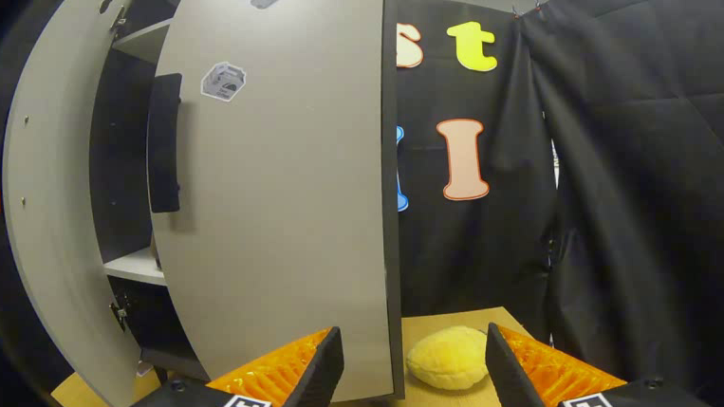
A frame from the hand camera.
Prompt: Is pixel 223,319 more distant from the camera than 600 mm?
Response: no

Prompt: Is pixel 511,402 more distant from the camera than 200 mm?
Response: no

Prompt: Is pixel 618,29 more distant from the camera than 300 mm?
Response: yes

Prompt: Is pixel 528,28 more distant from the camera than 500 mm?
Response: yes

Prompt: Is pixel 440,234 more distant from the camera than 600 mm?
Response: yes

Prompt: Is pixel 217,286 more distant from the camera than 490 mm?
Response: no

